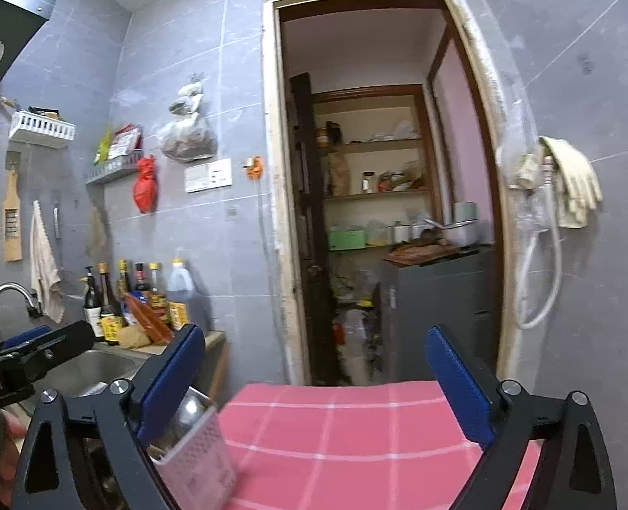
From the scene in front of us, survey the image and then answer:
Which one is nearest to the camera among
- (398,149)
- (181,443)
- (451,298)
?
(181,443)

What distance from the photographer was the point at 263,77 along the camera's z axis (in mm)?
789

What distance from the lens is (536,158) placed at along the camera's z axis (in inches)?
21.97

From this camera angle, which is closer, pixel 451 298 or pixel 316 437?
pixel 316 437

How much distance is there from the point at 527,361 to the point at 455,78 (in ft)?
4.70

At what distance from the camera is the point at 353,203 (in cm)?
215.5

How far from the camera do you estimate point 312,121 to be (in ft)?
5.26

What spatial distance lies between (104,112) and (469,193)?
1.92 m

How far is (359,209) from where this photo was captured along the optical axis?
215.1 cm

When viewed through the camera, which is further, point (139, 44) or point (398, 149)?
point (398, 149)

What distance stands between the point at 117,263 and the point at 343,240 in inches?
56.40

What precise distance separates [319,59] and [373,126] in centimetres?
69.2

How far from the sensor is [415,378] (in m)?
1.18

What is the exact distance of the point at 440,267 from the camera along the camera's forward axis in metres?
1.11

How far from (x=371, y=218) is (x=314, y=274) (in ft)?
2.54

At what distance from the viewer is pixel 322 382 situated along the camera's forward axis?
1626 mm

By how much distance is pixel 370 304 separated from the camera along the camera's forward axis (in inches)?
77.18

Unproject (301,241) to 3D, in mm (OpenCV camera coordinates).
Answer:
(-42, -45, 966)

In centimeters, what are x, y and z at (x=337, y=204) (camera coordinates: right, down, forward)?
(17.9, -38.7, 217.5)

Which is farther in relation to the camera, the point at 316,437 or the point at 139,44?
the point at 139,44

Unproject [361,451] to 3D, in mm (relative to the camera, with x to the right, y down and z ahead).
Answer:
(67, 277, 328)

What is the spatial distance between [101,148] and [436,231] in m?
1.63

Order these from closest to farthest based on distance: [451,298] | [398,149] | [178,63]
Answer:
1. [178,63]
2. [451,298]
3. [398,149]
